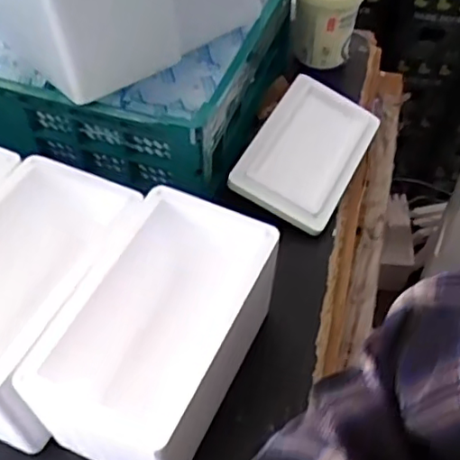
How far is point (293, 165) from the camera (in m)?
0.833
